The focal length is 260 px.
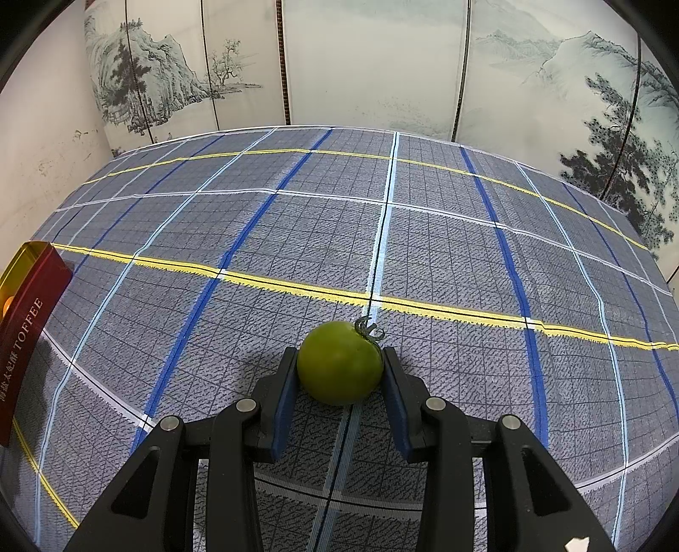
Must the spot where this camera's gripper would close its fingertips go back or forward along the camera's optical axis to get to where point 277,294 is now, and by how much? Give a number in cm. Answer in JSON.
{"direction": "forward", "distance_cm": 2.6}

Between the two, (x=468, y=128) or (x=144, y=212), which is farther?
(x=468, y=128)

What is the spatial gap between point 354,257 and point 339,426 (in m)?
0.11

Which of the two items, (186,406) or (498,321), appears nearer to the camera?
(186,406)

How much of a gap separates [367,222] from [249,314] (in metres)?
0.11

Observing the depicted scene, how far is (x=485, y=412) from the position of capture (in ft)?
0.34

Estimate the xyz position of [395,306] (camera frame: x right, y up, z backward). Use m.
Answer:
(0.034, -0.011, -0.148)

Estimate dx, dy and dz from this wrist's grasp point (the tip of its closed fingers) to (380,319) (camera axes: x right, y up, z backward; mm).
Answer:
(23, 19, -14)

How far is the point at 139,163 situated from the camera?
36.9 cm

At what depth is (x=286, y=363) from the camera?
4.00 inches

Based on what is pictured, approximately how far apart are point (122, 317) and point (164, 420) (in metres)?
0.13

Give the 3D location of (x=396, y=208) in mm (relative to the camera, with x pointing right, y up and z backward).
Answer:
(51, 68, -213)

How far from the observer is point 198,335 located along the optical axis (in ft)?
0.45

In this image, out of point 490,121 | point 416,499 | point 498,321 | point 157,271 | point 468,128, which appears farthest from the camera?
point 468,128

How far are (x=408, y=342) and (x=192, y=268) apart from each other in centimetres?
15.5

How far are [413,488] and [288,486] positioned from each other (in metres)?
0.05

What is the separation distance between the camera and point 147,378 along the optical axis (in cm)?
11.6

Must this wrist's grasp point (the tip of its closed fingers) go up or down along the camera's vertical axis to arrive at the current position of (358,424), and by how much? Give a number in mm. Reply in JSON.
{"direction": "down", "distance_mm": 25}

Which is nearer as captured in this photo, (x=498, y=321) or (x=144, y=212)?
(x=498, y=321)

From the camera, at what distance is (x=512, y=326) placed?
0.440ft

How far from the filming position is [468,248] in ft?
0.59

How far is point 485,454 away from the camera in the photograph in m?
0.06

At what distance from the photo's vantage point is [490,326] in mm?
136

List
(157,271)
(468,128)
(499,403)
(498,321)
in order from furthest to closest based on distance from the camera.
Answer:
(468,128), (157,271), (498,321), (499,403)

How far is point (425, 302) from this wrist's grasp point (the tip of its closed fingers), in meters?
0.06

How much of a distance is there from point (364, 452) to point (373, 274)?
0.10 metres

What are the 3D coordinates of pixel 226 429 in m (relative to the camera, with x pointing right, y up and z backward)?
(-0.032, -0.041, -0.063)
